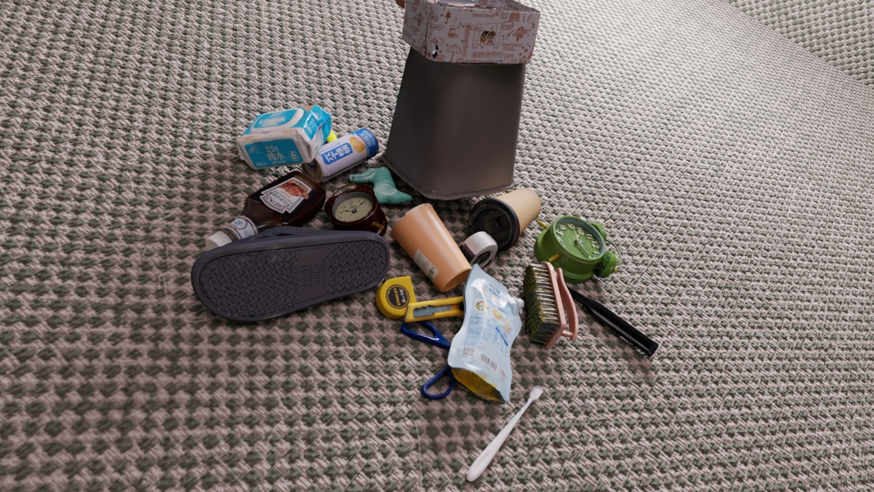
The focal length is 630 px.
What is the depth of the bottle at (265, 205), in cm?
90.7
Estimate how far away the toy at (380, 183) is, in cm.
104.2
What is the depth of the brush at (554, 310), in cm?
97.3
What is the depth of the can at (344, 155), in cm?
103.8
